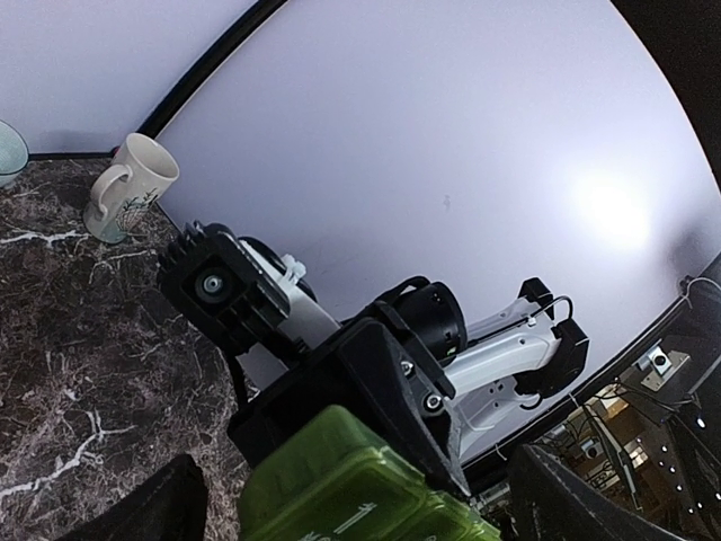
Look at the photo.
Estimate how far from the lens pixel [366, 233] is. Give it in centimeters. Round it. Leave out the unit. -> 70
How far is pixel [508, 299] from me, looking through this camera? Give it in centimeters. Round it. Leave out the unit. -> 69
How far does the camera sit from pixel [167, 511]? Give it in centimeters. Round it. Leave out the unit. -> 7
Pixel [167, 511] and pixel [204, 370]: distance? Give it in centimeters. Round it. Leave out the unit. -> 45
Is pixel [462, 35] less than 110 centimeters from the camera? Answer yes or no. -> Yes
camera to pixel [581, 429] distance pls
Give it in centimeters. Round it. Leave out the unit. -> 76
